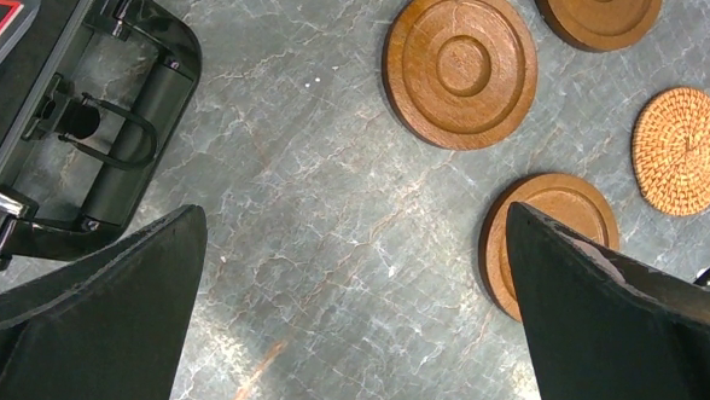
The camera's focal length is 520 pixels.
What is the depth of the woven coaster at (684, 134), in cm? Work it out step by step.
Physical span ≈ 9.8 cm
Edge pixels: (682, 88), (682, 215)
Span in pixels = 215 - 88 = 127 px
Distance from the camera = focal length * physical span / span in pixels = 520 * 9.8 / 127 = 40.1 cm
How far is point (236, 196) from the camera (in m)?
0.31
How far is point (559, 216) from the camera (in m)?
0.37
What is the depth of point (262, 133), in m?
0.32
